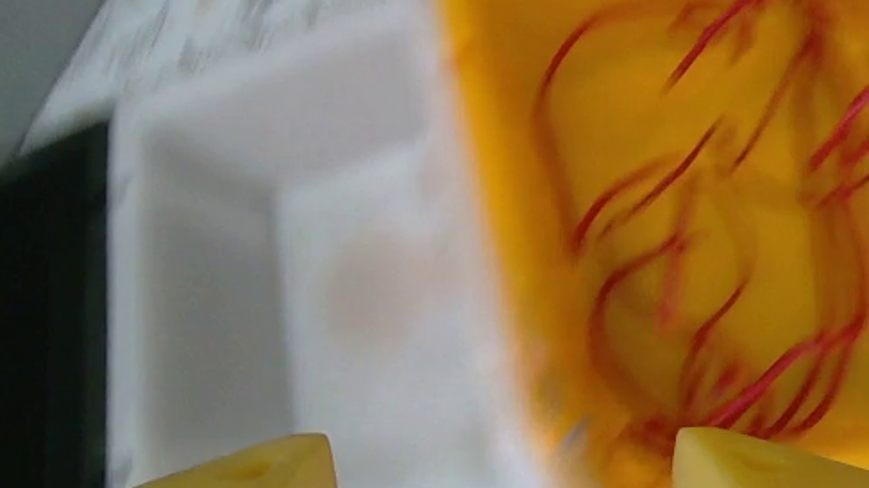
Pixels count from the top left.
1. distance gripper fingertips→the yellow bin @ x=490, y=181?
0.101 meters
